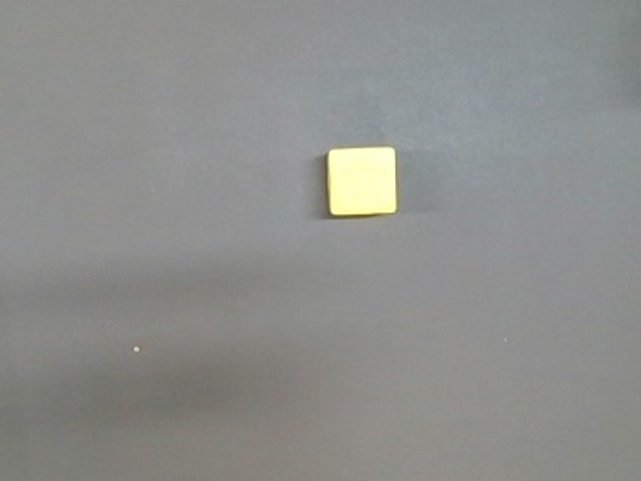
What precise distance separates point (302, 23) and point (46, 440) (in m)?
0.417

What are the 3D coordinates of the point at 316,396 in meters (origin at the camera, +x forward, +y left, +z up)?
(0.572, 0.004, -0.134)

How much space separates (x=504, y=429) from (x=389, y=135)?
26.7 centimetres

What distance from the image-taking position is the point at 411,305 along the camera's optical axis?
56.7cm

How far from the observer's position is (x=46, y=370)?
56.7 centimetres

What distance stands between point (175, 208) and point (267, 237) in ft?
0.265

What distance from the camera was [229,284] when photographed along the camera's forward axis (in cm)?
56.4

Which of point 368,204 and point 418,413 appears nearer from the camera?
point 368,204

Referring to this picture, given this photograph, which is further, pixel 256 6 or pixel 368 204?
pixel 256 6

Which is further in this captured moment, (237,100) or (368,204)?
(237,100)

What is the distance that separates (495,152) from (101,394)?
0.389 metres

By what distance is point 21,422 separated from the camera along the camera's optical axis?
57.0 cm

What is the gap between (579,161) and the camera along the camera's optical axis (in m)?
0.559

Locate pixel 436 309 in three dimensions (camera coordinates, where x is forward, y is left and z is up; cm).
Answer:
(56.8, -9.6, -5.8)

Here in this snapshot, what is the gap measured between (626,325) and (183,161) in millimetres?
391

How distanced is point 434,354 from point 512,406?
0.081 metres

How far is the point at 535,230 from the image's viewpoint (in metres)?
0.563

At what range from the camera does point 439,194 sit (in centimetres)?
56.0

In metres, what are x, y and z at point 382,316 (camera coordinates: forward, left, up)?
(0.567, -0.051, -0.064)

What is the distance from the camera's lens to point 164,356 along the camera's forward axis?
56.8 centimetres

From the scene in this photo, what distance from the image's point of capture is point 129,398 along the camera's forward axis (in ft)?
1.870
